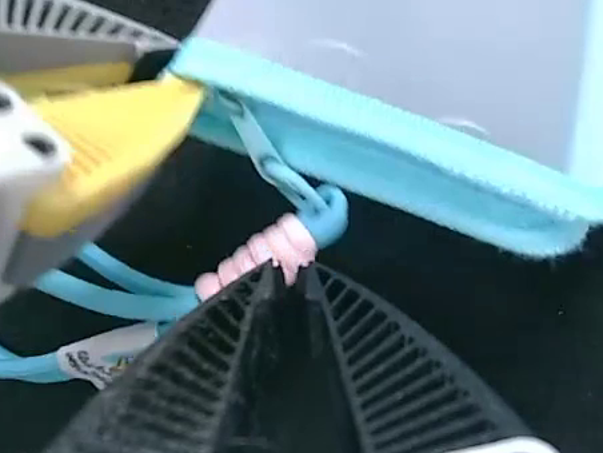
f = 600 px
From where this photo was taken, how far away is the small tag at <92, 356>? around 18.0 centimetres
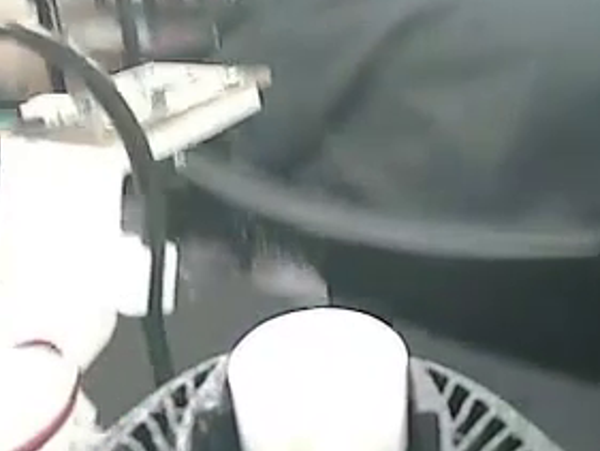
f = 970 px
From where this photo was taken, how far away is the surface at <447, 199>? around 59.2 centimetres
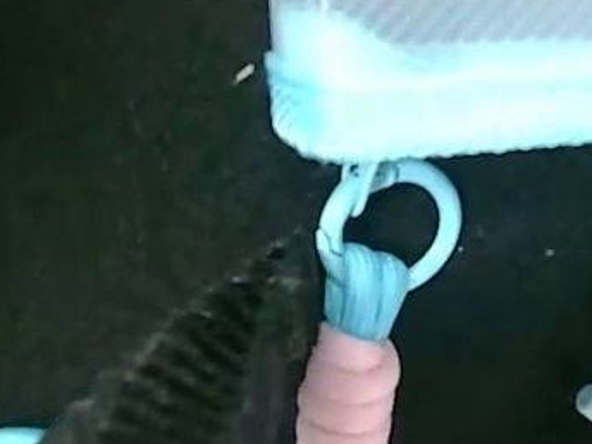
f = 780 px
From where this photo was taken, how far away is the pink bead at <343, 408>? around 12.9 centimetres
